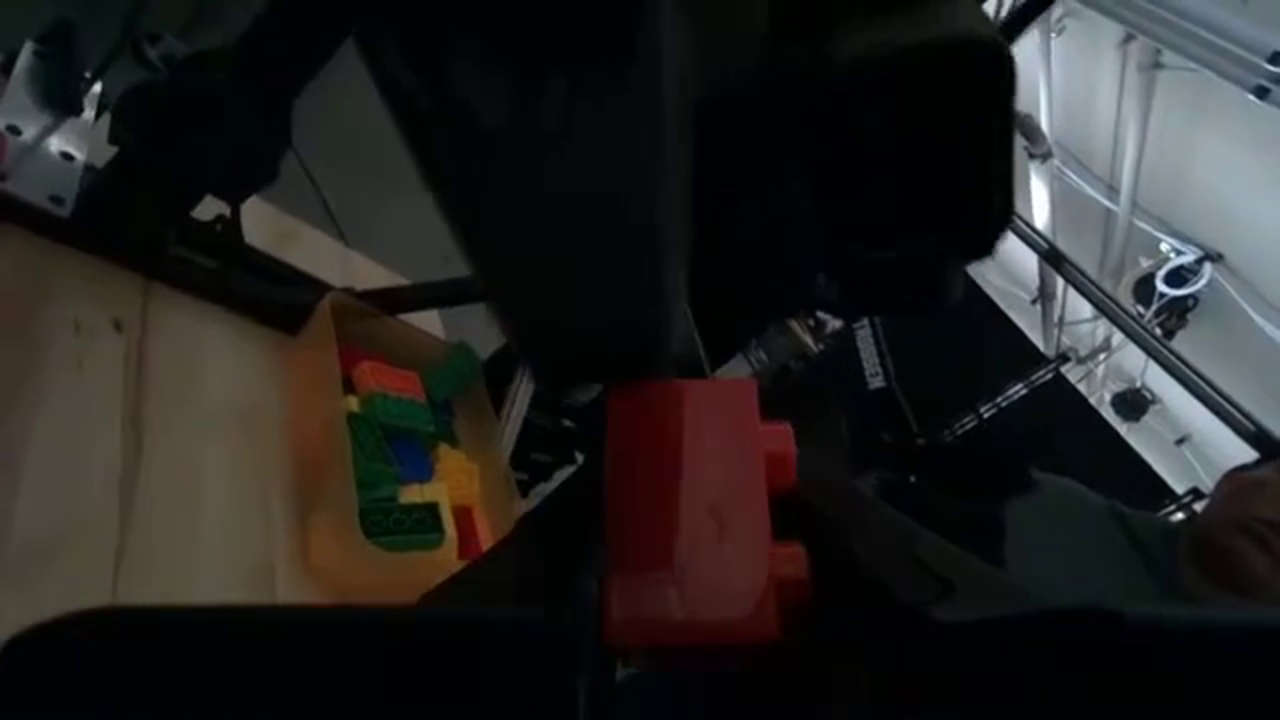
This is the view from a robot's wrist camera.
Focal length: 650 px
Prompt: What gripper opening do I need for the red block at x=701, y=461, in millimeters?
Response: 20 millimeters wide.

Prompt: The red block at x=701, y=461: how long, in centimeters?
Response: 3.3 centimeters, roughly.

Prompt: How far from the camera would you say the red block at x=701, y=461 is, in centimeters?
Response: 8.3 centimeters.

